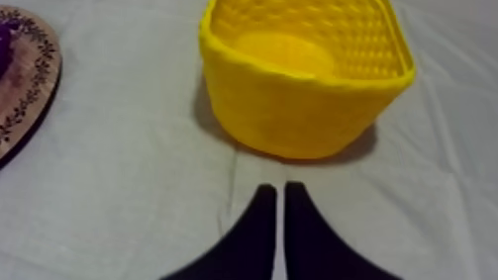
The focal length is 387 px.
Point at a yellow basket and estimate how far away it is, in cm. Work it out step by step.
Location: (289, 108)
Opposite edges: (200, 21), (396, 97)
Size in the image = sqrt((396 - 200)^2 + (97 - 21)^2) = 210 px
True size ≈ 16.3 cm
Depth = focal length * true size / size in the image = 387 * 16.3 / 210 = 30.0 cm
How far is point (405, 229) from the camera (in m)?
0.32
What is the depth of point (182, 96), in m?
0.37
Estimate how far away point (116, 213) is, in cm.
26.5
